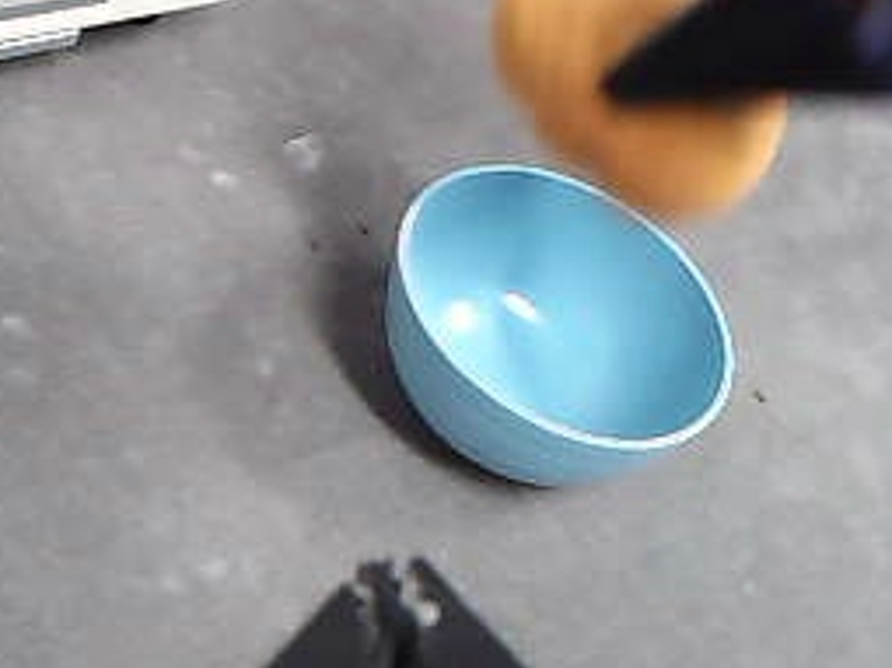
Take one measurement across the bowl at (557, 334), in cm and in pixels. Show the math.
Physical size ≈ 11.7 cm
Edge pixels: (417, 198), (666, 448)
Apparent size = √((666 − 417)² + (448 − 198)²) = 353 px
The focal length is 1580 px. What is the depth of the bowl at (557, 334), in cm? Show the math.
Depth = focal length × physical size ÷ apparent size = 1580 × 11.7 ÷ 353 = 52.4 cm
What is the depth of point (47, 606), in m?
0.43
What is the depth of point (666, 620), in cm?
51.8
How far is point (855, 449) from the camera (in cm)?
61.2
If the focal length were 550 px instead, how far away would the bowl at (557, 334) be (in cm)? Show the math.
Depth = focal length × physical size ÷ apparent size = 550 × 11.7 ÷ 353 = 18.2 cm
